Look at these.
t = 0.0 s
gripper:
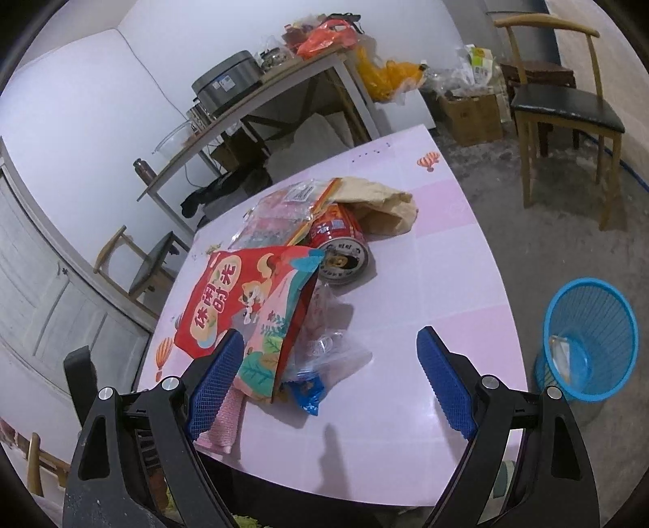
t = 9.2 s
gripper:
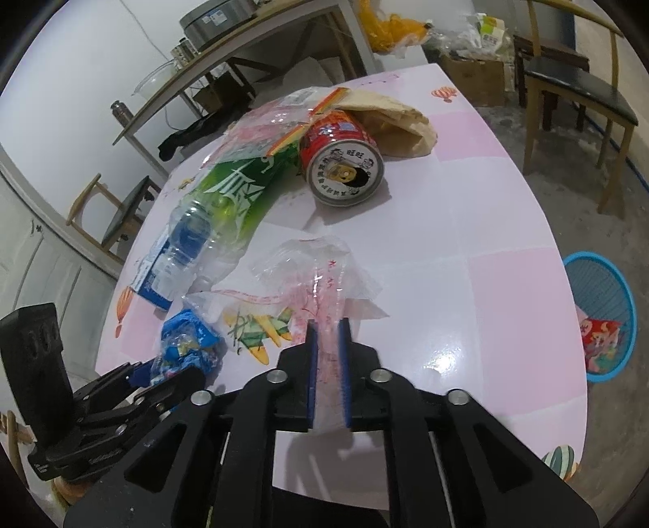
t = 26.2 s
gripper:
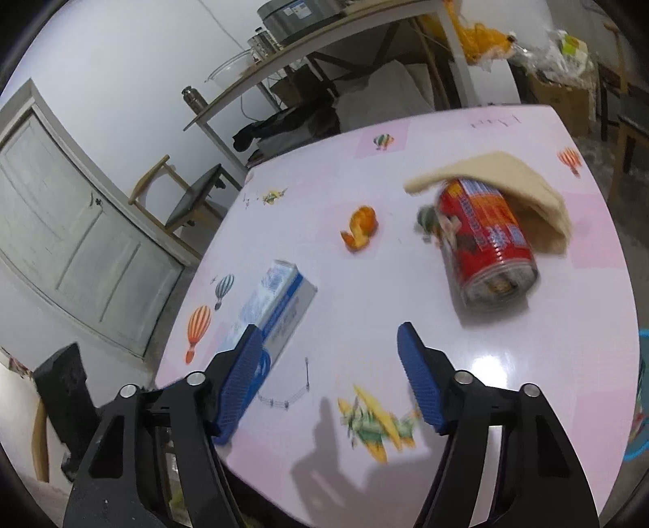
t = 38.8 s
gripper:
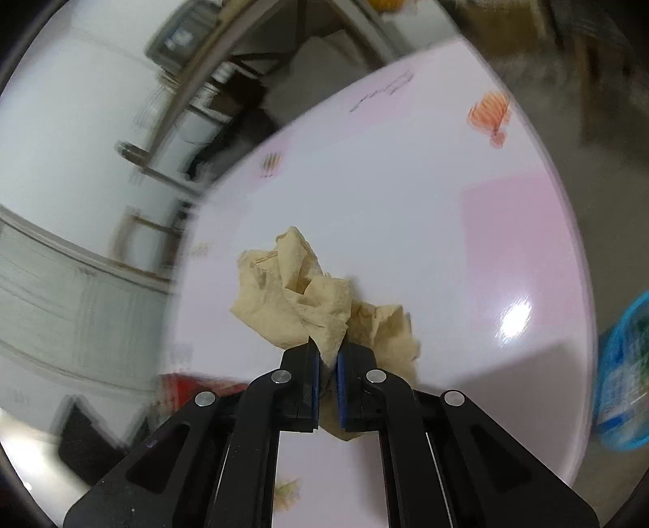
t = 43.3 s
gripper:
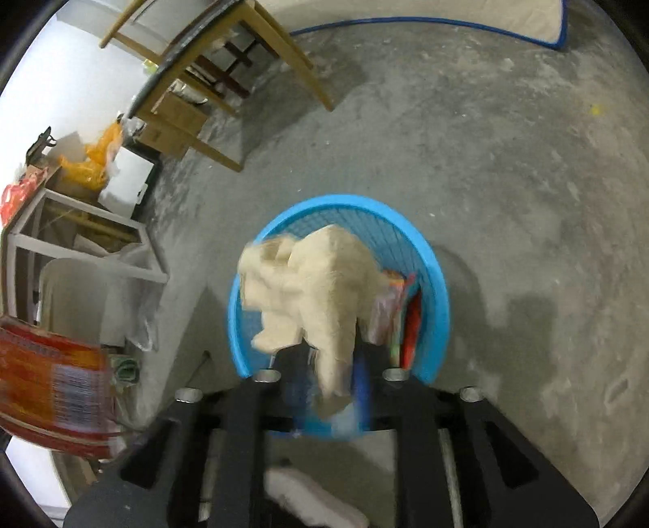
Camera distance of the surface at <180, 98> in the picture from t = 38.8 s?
55.2 cm

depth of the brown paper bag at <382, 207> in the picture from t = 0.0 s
27.0 cm

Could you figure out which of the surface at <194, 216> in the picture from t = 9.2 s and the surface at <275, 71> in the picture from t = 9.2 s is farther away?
the surface at <275, 71> in the picture from t = 9.2 s

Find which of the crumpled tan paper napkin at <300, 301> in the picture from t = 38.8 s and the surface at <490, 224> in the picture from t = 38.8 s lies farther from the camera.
the surface at <490, 224> in the picture from t = 38.8 s

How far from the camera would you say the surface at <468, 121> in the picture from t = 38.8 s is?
15.0 cm

